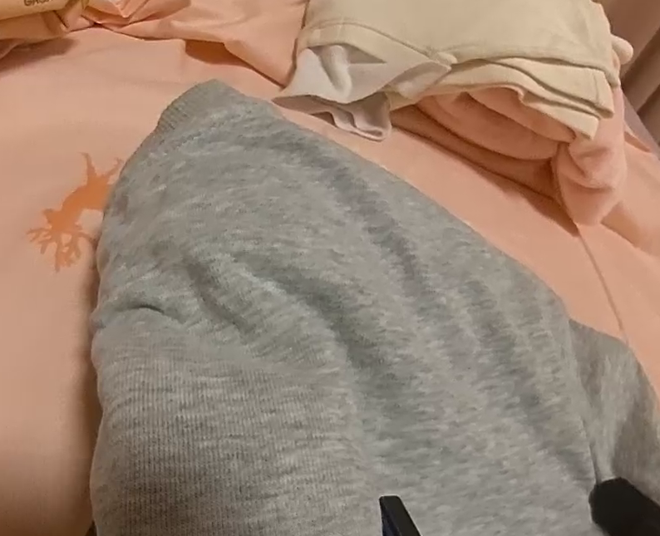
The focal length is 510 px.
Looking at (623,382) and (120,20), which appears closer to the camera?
(623,382)

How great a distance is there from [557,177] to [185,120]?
341 millimetres

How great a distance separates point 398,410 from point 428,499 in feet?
0.088

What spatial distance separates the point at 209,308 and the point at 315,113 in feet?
0.811

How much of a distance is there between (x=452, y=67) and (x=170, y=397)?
31.7cm

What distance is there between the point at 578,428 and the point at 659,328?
301 mm

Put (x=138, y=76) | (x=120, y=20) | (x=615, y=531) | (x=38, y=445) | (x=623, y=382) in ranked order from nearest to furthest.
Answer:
(x=38, y=445)
(x=615, y=531)
(x=623, y=382)
(x=138, y=76)
(x=120, y=20)

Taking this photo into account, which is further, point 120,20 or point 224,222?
point 120,20

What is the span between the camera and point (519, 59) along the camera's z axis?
324 mm

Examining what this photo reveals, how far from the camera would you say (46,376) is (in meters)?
0.137

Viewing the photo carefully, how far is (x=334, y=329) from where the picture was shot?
0.433 feet

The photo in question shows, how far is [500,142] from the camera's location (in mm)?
397

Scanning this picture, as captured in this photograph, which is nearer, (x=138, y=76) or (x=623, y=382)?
(x=623, y=382)

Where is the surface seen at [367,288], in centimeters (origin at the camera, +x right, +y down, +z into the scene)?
(1.1, 0.6, 14.5)

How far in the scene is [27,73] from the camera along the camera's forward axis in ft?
0.749

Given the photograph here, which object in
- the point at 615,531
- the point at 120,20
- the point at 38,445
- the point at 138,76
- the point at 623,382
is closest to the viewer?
the point at 38,445

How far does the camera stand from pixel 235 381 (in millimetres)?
103

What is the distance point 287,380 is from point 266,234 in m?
0.043

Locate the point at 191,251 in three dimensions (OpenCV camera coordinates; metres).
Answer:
(-0.035, -0.005, 0.129)

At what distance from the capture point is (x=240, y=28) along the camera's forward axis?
1.108 ft

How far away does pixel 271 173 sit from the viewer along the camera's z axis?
6.09 inches

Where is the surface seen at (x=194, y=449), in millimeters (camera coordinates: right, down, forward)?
(-25, 34, 89)

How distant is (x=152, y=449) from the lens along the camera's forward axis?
8.9cm
